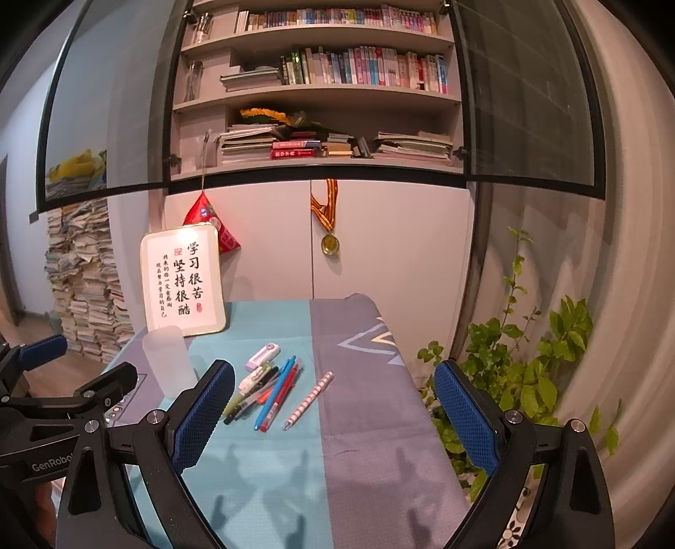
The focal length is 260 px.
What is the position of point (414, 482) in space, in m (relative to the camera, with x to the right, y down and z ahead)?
(0.088, 0.216, 0.221)

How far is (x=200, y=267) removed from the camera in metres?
0.510

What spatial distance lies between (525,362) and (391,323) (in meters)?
0.485

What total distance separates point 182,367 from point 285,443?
0.614ft

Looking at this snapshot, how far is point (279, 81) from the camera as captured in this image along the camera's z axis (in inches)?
25.57

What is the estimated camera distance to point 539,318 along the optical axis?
53.2 cm

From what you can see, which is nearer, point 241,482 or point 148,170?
point 241,482

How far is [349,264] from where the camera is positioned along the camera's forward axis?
0.828 m

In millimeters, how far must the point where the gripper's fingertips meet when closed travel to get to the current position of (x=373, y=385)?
286

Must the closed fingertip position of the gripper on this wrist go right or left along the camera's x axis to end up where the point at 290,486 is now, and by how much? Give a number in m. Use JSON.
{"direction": "left", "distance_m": 0.050}

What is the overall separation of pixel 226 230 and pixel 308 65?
0.688 m

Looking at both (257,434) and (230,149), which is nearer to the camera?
(257,434)

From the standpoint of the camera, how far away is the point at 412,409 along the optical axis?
33.0cm

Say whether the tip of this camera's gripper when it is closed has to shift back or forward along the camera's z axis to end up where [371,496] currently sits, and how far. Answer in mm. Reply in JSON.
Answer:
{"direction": "forward", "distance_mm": 81}

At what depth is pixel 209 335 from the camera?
0.504m

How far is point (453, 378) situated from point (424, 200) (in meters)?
0.766

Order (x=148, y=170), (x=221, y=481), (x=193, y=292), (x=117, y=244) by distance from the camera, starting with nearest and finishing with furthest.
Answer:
(x=221, y=481) → (x=193, y=292) → (x=148, y=170) → (x=117, y=244)

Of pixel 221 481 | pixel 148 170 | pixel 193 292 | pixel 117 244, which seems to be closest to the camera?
pixel 221 481

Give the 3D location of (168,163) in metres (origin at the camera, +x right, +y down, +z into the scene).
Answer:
(-0.576, -0.434, 0.688)

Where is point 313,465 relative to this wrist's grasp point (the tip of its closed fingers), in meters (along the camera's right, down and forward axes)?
(-0.027, 0.168, 0.121)

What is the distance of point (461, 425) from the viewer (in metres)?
0.081

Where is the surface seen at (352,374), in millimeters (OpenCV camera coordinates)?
(28, 141, 411)

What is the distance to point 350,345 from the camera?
0.486 meters

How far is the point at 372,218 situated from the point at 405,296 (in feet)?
0.955

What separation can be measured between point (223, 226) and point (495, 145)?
0.882m

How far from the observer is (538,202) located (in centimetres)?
52.0

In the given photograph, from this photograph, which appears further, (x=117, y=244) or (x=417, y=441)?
(x=117, y=244)
